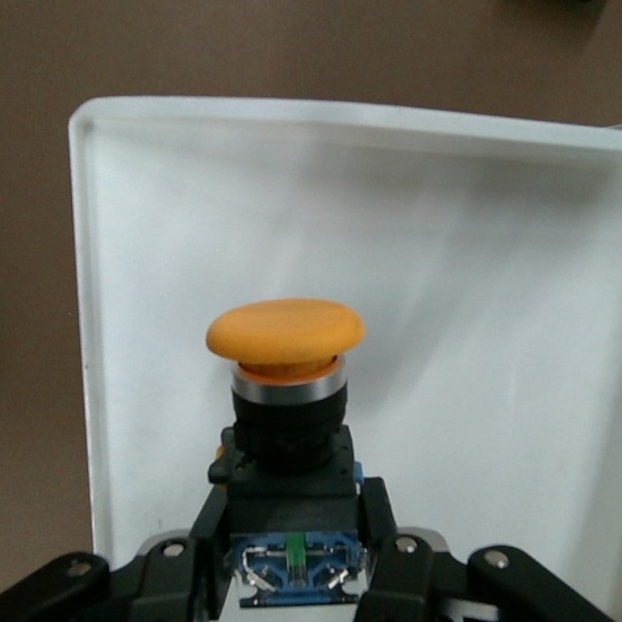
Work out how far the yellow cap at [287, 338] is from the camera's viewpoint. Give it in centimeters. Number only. 12.4
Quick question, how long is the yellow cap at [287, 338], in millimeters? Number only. 39
